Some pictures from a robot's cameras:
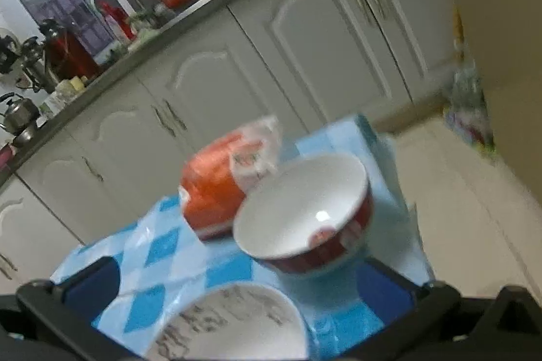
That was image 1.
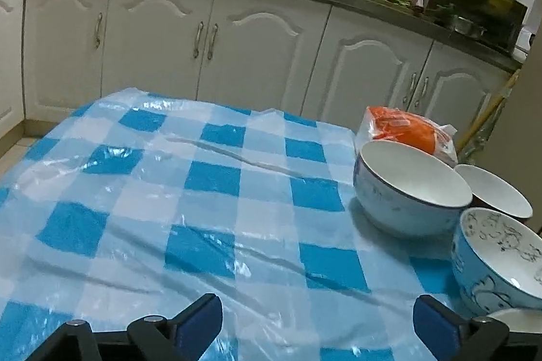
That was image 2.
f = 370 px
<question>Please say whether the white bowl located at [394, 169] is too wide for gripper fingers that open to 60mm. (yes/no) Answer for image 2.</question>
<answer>Yes</answer>
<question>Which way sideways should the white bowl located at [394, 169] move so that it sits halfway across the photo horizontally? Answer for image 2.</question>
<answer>left</answer>
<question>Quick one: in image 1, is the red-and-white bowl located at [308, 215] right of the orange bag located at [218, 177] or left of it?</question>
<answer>right</answer>
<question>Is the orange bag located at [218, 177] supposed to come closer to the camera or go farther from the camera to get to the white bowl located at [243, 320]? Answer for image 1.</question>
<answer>closer</answer>
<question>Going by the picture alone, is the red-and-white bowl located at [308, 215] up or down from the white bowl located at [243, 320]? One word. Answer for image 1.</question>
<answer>up</answer>
